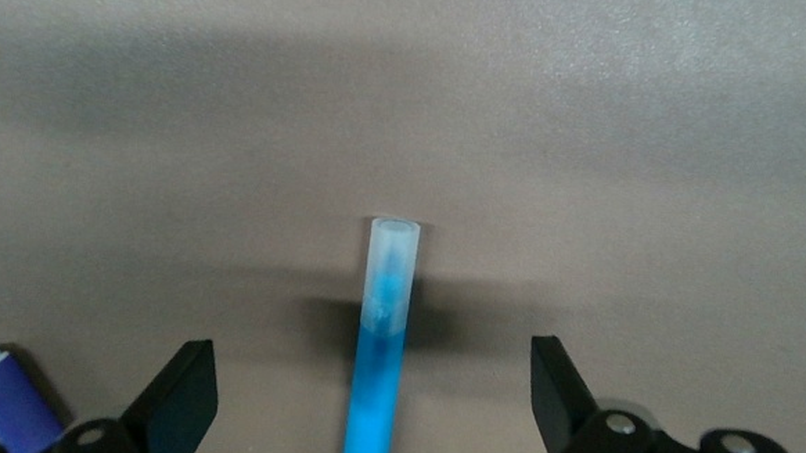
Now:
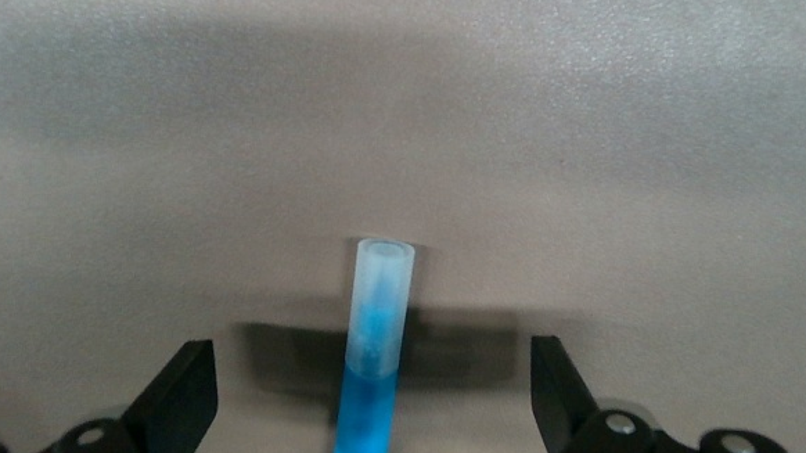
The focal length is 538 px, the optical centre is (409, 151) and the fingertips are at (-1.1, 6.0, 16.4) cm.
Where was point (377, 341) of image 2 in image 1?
[388, 304]
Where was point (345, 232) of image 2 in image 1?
[361, 211]
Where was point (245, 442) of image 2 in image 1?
[271, 391]
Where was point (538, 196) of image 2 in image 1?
[524, 181]
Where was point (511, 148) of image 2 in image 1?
[502, 141]
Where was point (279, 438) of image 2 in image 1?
[301, 388]
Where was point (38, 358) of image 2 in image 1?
[96, 320]
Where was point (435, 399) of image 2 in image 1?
[438, 357]
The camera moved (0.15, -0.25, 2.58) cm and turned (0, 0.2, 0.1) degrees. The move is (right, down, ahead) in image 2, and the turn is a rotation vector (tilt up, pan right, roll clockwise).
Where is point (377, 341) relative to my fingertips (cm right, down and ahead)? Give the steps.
Match in image 1: (388, 304)
Lens distortion: small
Corrected for the turn = (388, 304) rotated by (0, -0.2, -0.1) degrees = (386, 304)
Disparity in y = 304 − 341 = -37 px
Pixels from centre = 304 − 151 = 153 px
Depth = (focal length × move down − pixels from centre × move ahead) / disparity = (538 × (-0.25) − 153 × 2.58) / (-37) = (-134.5 − 394.74) / (-37) = -529.24 / (-37) = 14.3 cm
Right of the camera = (x − centre x) × depth / focal length = (377 − 409) × 14.3 / 538 = -0.9 cm
Down from the camera = (y − centre y) × depth / focal length = (341 − 151) × 14.3 / 538 = 5.1 cm
Offset = (right, down, depth) − fingertips = (-0.9, 5.1, 14.3) − (-1.1, 6.0, 16.4) = (0.2, -0.9, -2.1) cm
If I closed now, would that point be between the fingertips? maybe
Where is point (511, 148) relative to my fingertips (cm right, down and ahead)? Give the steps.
Match in image 1: (502, 141)
Lens distortion: small
Corrected for the turn = (502, 141) rotated by (0, -0.2, -0.1) degrees = (500, 141)
Disparity in x = 500 − 511 = -11 px
Pixels from centre = 500 − 409 = 91 px
Depth = (focal length × move right − pixels from centre × move ahead) / disparity = (538 × 0.15 − 91 × 2.58) / (-11) = (80.7 − 234.78) / (-11) = -154.08 / (-11) = 14.0 cm
Right of the camera = (x − centre x) × depth / focal length = (511 − 409) × 14.0 / 538 = 2.7 cm
Down from the camera = (y − centre y) × depth / focal length = (148 − 151) × 14.0 / 538 = -0.1 cm
Offset = (right, down, depth) − fingertips = (2.7, -0.1, 14.0) − (-1.1, 6.0, 16.4) = (3.8, -6.1, -2.4) cm
If I closed now, would that point be between the fingertips? no
